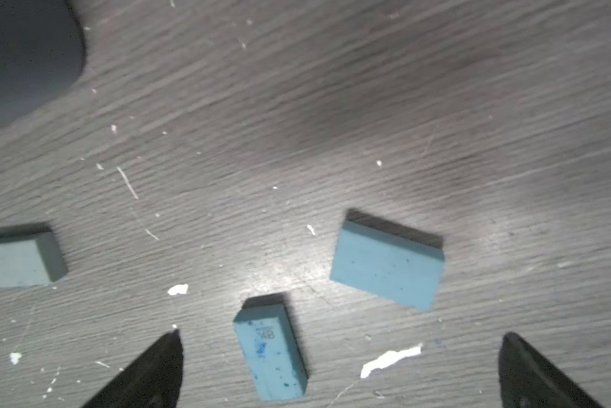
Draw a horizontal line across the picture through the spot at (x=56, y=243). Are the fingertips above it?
No.

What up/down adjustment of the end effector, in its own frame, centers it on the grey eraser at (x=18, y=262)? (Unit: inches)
1.4in down.

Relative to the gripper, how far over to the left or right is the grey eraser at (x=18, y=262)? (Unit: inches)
7.1in left.

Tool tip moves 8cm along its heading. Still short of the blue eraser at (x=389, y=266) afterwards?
No.

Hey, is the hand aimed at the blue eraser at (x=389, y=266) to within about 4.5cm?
Yes.

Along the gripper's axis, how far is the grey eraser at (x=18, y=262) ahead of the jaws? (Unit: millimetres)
72mm.

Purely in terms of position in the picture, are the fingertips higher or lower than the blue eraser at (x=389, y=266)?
Lower.

